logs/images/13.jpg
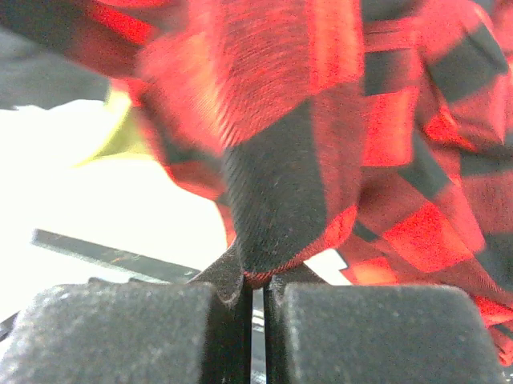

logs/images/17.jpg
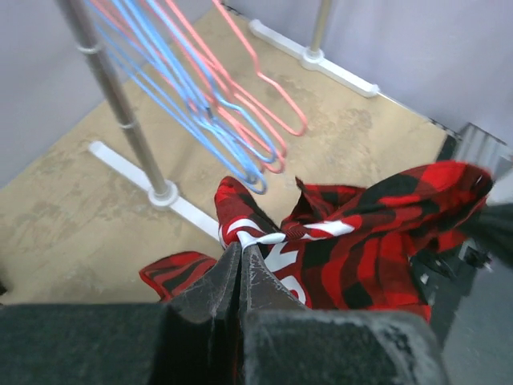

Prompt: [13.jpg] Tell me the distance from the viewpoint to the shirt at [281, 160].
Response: 98mm.

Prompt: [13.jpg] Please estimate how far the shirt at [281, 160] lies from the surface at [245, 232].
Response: 25mm.

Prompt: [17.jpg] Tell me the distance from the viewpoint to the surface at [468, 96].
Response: 716mm.

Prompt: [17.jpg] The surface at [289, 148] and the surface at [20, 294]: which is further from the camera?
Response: The surface at [289, 148].

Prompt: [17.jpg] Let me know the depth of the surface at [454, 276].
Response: 605mm.

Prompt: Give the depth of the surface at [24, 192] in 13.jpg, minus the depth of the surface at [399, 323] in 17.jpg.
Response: 490mm.

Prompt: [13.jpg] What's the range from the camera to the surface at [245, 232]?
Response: 94mm.

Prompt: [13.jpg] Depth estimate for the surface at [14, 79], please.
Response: 245mm.

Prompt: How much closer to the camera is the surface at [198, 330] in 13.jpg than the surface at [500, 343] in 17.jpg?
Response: 532mm.

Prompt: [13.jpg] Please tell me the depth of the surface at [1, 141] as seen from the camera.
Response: 480mm.

